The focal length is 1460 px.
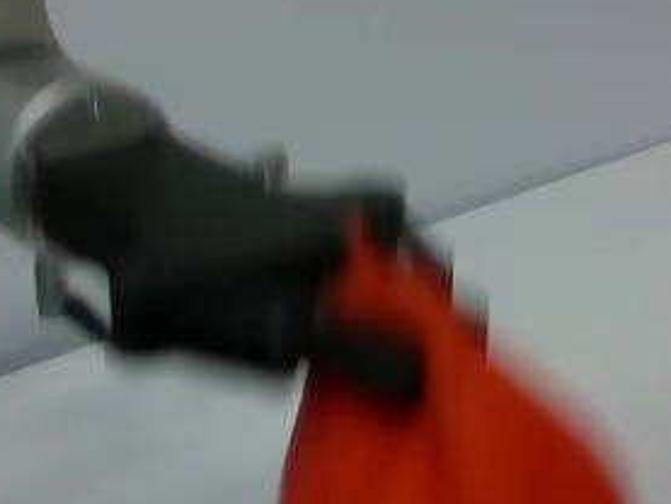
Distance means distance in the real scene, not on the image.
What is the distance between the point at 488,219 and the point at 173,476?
0.299 meters

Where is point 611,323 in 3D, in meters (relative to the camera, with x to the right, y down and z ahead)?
(0.124, 0.032, 0.662)

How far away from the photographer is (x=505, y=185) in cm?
89.3

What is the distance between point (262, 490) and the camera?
1.945 feet

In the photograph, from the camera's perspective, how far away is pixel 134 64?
2.686 ft

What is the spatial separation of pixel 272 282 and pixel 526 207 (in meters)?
0.510

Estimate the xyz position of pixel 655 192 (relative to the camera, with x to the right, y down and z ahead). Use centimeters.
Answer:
(17.8, -3.3, 82.3)

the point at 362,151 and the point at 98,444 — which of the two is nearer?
the point at 98,444

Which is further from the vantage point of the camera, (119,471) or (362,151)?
(362,151)

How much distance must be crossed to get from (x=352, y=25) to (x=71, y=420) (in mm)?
283

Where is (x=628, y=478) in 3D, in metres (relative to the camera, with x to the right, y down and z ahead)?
(0.104, 0.080, 0.524)

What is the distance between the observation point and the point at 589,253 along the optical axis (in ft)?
2.483

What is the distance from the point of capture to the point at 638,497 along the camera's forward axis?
511mm

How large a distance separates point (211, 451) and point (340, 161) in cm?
26.8

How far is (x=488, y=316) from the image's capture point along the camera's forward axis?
2.323 feet

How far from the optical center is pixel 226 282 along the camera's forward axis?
1.182ft

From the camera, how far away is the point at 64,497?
0.637m

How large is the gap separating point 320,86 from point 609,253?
7.98 inches

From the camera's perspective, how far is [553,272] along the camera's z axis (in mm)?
744

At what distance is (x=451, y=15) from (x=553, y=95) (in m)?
0.082
